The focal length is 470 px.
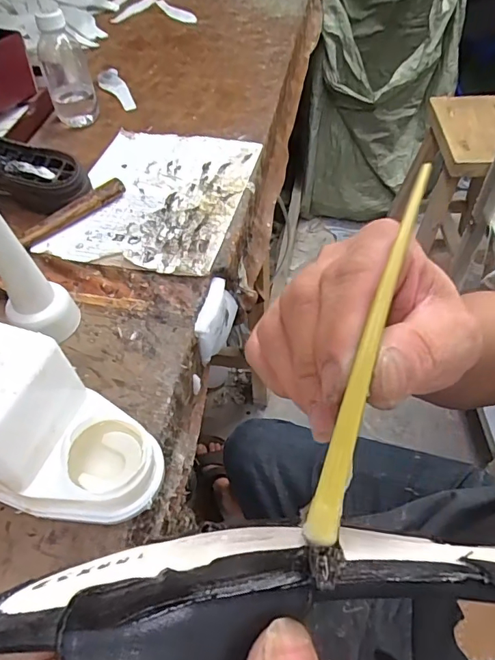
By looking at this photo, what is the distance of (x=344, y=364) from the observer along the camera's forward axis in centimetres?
13.7

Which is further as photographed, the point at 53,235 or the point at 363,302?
the point at 53,235

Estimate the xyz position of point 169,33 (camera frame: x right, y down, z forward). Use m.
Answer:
(-0.171, -0.645, 1.020)

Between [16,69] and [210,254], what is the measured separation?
22.36 inches

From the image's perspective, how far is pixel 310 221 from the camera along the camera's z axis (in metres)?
1.600

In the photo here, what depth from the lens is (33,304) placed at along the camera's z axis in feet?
1.560

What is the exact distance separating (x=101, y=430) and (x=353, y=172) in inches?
51.28

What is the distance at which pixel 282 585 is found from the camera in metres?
0.117

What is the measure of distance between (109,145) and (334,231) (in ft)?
3.227

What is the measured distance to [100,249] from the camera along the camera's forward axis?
1.897 ft

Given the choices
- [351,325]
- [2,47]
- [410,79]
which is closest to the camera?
[351,325]

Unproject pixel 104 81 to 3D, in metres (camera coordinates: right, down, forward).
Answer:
(-0.264, -0.459, 0.862)

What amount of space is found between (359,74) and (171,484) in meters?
1.277

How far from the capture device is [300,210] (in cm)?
158.1

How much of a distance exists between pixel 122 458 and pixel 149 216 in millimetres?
345

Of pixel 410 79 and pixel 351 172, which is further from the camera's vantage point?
pixel 351 172

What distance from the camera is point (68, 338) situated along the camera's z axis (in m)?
0.500

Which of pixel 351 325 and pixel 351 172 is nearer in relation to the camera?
pixel 351 325

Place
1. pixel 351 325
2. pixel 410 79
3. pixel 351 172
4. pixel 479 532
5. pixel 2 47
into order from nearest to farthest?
pixel 351 325 → pixel 479 532 → pixel 2 47 → pixel 410 79 → pixel 351 172

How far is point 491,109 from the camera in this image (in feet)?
3.832

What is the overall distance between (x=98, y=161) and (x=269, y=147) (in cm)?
26.5

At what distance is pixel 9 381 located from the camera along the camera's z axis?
0.331m

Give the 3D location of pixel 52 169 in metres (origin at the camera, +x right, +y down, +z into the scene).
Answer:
(-0.264, -0.217, 0.626)
